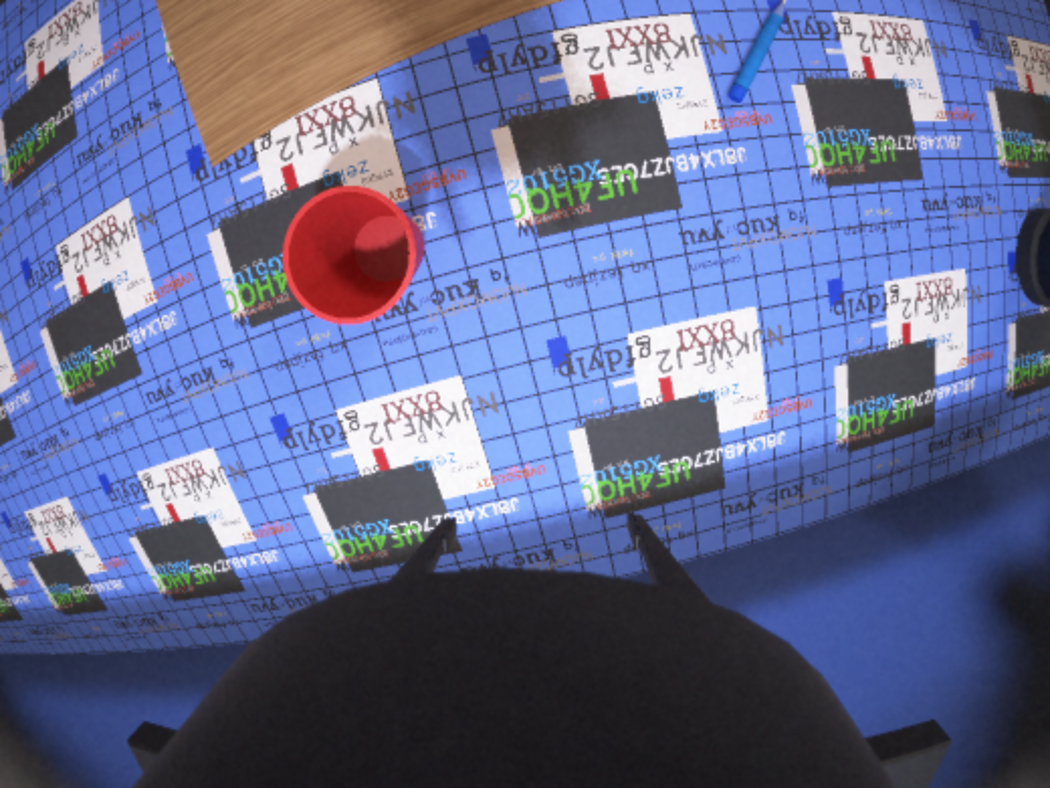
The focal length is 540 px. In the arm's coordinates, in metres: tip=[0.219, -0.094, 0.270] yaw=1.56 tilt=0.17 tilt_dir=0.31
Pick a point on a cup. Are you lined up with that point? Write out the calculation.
Cup: pixel (352, 255)
Going straight down, the gripper lands at: (528, 357)
Error right in the picture: about -0.107 m
Error up in the picture: about 0.074 m
Picture right, in the arm's axes = (cos(yaw), sin(yaw)) = (cos(1.56), sin(1.56)) = (0.011, 1.000)
Picture up, in the arm's axes = (-sin(yaw), cos(yaw)) = (-1.000, 0.011)
Move = error right * picture right + error up * picture up = -0.107 * (0.011, 1.000) + 0.074 * (-1.000, 0.011) = (-0.075, -0.106) m
Target = tip + move = (0.219, -0.094) + (-0.075, -0.106) = (0.144, -0.200) m
Length of the move = sqrt((-0.075)^2 + (-0.106)^2) = 0.130 m
Lined up (within 0.02 m)? 0.130 >= 0.02, so no
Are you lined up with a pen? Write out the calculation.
Pen: pixel (756, 55)
Going straight down, the gripper lands at: (528, 357)
Error right in the picture: about 0.150 m
Error up in the picture: about 0.201 m
Picture right, in the arm's axes = (cos(yaw), sin(yaw)) = (cos(1.56), sin(1.56)) = (0.011, 1.000)
Picture up, in the arm's axes = (-sin(yaw), cos(yaw)) = (-1.000, 0.011)
Move = error right * picture right + error up * picture up = 0.150 * (0.011, 1.000) + 0.201 * (-1.000, 0.011) = (-0.199, 0.152) m
Target = tip + move = (0.219, -0.094) + (-0.199, 0.152) = (0.020, 0.058) m
Length of the move = sqrt((-0.199)^2 + 0.152^2) = 0.250 m
Lined up (within 0.02 m)? 0.250 >= 0.02, so no
